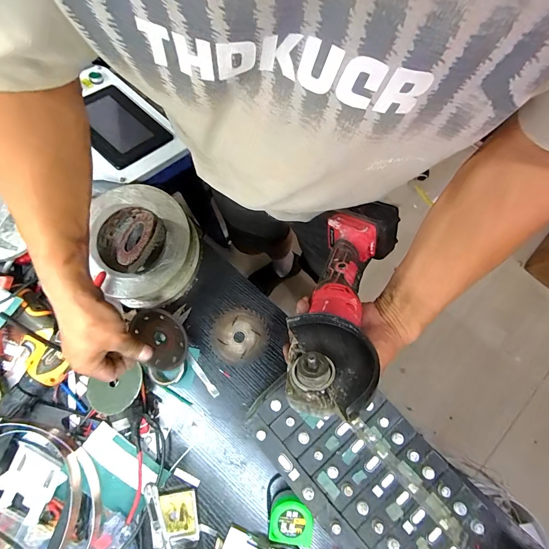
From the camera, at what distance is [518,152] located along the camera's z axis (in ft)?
1.017

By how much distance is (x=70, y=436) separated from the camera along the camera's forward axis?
0.516 m

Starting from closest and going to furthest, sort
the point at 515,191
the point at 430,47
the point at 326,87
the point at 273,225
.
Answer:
the point at 430,47, the point at 326,87, the point at 515,191, the point at 273,225

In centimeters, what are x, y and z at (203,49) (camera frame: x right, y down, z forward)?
(-4.7, -14.9, 22.0)

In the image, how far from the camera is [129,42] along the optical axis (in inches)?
9.34

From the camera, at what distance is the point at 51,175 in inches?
12.62

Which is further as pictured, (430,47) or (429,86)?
(429,86)

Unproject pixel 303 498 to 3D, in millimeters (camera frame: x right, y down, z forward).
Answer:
(38, 297, 432)

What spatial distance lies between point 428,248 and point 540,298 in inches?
49.71

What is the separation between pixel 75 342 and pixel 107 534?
1.038ft

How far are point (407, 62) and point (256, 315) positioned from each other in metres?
0.445

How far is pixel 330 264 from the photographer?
0.466 m

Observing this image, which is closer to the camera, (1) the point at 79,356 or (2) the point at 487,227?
(2) the point at 487,227

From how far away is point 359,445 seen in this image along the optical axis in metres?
0.447

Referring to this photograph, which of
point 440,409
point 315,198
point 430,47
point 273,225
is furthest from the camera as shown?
point 440,409

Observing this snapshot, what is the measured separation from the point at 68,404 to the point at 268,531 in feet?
1.247

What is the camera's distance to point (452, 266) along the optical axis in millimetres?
356

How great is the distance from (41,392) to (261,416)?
1.202 feet

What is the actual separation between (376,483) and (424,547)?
0.094 metres

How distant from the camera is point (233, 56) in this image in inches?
8.82

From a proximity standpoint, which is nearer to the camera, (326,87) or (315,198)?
(326,87)

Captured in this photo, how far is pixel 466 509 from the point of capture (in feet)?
1.389

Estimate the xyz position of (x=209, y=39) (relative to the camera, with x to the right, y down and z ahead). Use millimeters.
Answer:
(-41, -149, 211)
